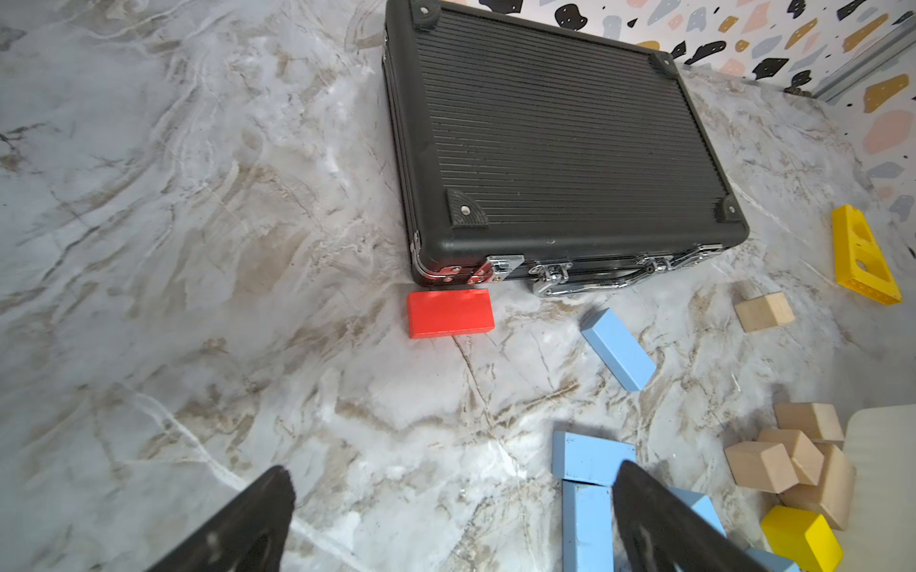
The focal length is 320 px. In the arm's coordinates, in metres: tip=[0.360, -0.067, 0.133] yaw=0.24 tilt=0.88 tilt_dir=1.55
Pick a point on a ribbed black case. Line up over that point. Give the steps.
Ribbed black case: pixel (558, 163)
Going straight down, the gripper lands at: (395, 454)
Offset right in the image ≈ 0.098 m
Offset up in the image ≈ 0.184 m
Image right, in the arm's axes = (cos(yaw), sin(yaw)) = (cos(0.24), sin(0.24)) = (0.971, 0.238)
Image up, in the arm's axes = (-sin(yaw), cos(yaw)) = (-0.238, 0.971)
Move = offset right * image right + offset up * image up = 0.098 * (0.971, 0.238) + 0.184 * (-0.238, 0.971) = (0.051, 0.202) m
Goal = tip + move = (0.360, -0.067) + (0.051, 0.202) = (0.411, 0.135) m
Length of the move = sqrt(0.051^2 + 0.202^2) = 0.208 m
Lined up to begin with (within 0.02 m)? 0.208 >= 0.02, so no
